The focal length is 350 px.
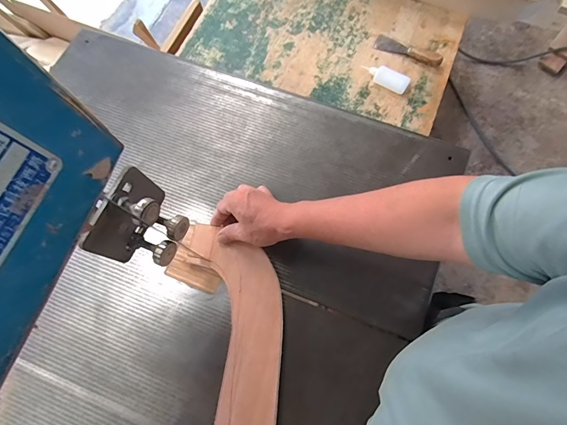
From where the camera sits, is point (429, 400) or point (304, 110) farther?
point (304, 110)

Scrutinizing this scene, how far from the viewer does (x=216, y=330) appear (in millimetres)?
514

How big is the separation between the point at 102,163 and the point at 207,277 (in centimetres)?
37.0

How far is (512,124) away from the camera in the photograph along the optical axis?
155.4 centimetres

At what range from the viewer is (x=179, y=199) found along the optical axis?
0.59 meters

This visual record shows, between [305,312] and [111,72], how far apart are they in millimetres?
563

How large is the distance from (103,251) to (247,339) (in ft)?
0.69

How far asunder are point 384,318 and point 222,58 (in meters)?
0.67

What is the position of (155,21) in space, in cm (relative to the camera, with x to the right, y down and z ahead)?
(-67.4, -102.0, 195.4)

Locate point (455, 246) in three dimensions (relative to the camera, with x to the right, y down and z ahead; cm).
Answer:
(17.4, 3.5, 34.0)

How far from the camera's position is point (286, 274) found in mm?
528

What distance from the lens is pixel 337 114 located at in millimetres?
614

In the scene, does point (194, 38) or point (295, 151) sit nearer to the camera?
point (295, 151)

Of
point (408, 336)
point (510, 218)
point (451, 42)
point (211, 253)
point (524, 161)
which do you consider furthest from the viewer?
point (524, 161)

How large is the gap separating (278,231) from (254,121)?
252mm

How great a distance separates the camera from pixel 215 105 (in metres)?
0.65

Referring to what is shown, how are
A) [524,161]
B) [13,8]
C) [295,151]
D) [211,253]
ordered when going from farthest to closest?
[524,161], [13,8], [295,151], [211,253]

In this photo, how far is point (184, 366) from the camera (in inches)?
19.68

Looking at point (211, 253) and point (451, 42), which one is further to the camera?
point (451, 42)

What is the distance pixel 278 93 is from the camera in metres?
0.64

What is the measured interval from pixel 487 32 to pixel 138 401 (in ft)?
6.88

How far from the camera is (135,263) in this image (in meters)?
0.56

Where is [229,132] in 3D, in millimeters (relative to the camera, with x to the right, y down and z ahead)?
(-90, -139, 623)
